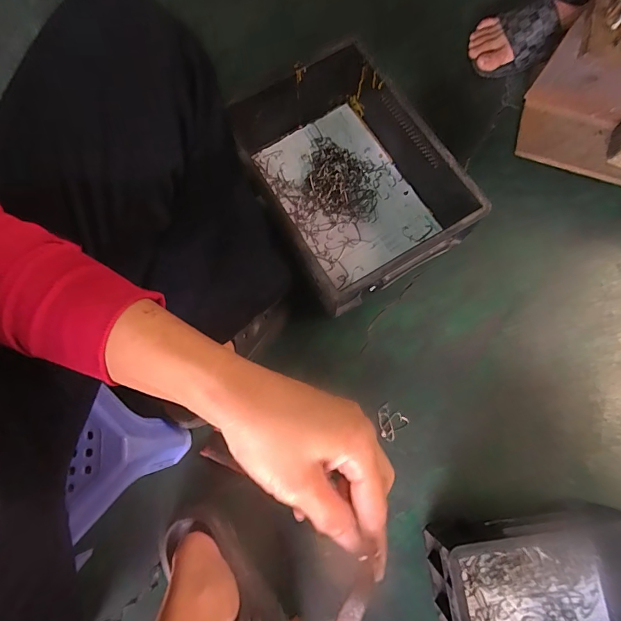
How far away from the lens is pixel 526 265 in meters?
0.661

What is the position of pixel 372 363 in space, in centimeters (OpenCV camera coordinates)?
(9.2, 7.9, 61.5)

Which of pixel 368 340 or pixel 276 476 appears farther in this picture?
pixel 368 340

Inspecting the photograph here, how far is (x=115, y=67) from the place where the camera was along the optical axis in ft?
0.982

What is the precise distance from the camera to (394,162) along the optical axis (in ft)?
2.261

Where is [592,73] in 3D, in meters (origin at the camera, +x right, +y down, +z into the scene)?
(0.439, -0.369, 0.646)

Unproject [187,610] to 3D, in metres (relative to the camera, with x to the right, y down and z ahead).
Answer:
(-0.123, 0.300, 0.415)

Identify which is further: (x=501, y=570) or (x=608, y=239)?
(x=608, y=239)

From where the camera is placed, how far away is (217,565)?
484mm

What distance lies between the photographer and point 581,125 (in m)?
0.711

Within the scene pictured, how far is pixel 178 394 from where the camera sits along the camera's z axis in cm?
22.0

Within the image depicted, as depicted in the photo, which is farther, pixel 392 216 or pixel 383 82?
pixel 392 216

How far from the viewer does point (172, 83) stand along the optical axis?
31.3cm

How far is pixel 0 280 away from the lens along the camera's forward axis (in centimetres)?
22.9

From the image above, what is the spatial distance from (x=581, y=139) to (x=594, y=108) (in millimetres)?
50

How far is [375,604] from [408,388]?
285 millimetres

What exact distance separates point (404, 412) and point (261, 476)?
434 millimetres

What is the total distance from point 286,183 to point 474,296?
34.9 centimetres

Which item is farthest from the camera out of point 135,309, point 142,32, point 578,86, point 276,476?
point 578,86

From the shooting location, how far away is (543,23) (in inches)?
27.10

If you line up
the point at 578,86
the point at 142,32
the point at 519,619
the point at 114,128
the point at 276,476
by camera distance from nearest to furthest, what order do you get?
the point at 276,476 → the point at 142,32 → the point at 114,128 → the point at 519,619 → the point at 578,86

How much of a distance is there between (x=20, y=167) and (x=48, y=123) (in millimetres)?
40

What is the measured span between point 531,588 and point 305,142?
2.403 feet
